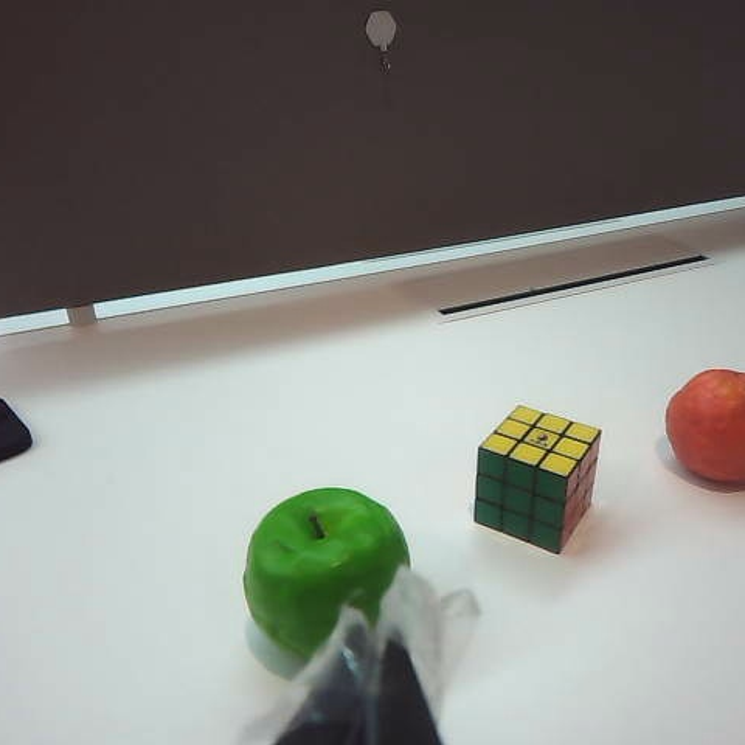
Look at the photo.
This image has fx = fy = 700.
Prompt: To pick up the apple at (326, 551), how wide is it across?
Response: 77 mm

